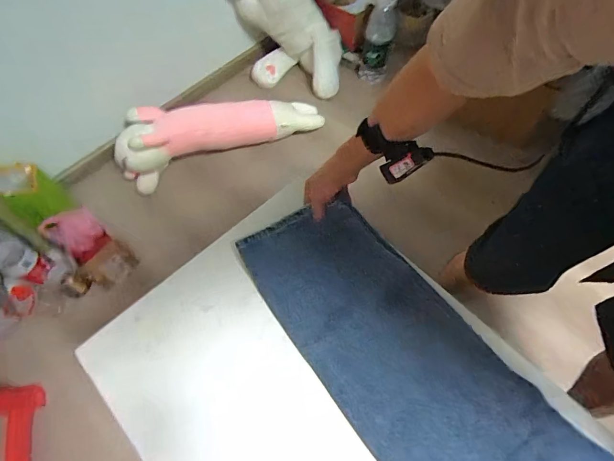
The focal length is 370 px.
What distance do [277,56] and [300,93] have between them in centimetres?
19.6

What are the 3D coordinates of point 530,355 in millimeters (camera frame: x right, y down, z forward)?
(540, 302, 892)

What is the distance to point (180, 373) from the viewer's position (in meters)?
0.56

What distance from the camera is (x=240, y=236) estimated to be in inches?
26.82

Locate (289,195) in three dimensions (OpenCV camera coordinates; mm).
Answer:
(-34, -67, 704)

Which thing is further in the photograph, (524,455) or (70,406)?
(70,406)

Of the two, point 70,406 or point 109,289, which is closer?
point 70,406

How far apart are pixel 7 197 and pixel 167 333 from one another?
680 millimetres

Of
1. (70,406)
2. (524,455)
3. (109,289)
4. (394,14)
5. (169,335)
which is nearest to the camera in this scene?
(524,455)

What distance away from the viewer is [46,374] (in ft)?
3.05

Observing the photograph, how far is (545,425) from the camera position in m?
0.48

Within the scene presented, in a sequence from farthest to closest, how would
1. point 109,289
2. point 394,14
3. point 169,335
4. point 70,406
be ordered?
point 394,14 → point 109,289 → point 70,406 → point 169,335

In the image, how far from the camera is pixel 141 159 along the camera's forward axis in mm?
1128

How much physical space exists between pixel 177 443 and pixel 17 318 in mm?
667

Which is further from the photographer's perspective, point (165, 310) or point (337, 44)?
point (337, 44)

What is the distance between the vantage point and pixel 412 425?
0.50 meters

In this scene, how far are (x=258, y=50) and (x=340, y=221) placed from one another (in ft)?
4.04

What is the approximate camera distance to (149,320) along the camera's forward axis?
1.877 ft

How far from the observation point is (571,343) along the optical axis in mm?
875

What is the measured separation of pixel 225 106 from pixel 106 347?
2.993 feet

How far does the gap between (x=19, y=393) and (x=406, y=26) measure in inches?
67.91

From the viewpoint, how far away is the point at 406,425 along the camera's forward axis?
50.1 centimetres

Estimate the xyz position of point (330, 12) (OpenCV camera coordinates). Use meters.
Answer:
(0.088, -0.831, 1.405)
